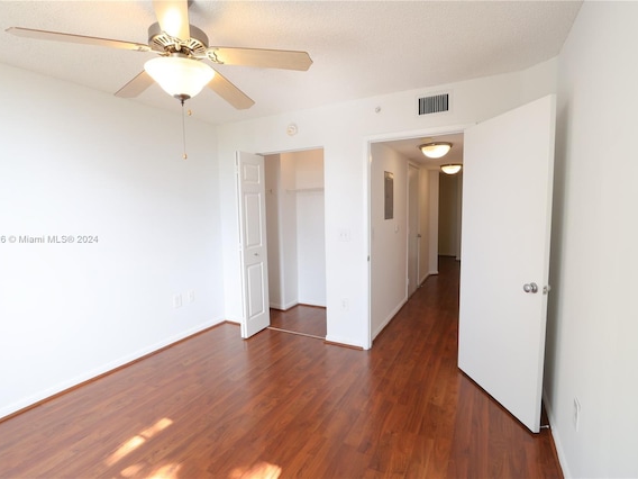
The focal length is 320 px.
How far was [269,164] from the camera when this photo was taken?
4367 millimetres

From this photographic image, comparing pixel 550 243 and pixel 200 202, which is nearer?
pixel 550 243

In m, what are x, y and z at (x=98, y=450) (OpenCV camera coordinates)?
(-1.32, 1.26, 1.92)

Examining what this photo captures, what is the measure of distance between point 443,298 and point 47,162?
194 inches

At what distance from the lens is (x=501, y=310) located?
7.40 ft

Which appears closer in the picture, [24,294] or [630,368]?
[630,368]

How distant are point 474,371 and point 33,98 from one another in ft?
12.8

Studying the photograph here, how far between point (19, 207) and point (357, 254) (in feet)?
8.85

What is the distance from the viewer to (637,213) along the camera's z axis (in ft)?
3.48

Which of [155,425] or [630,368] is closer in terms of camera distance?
[630,368]

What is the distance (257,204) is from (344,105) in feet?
4.67

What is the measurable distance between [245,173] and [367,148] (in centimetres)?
132

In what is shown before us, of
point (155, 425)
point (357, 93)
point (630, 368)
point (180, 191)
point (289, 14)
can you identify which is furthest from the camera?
point (180, 191)

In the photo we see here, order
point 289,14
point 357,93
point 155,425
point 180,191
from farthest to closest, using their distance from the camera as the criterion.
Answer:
point 180,191
point 357,93
point 155,425
point 289,14

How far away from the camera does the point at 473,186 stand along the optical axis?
251 cm

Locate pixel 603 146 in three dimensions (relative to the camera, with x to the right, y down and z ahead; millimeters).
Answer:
(1168, -381, 1352)

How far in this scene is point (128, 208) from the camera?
295 cm

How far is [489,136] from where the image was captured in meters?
2.32

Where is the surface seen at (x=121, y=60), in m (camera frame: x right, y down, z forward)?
(-1.32, -1.20, 2.15)

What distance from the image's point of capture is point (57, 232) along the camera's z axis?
247 centimetres

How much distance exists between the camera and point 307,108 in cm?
325

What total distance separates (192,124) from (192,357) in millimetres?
2444

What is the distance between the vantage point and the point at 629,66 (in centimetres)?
114
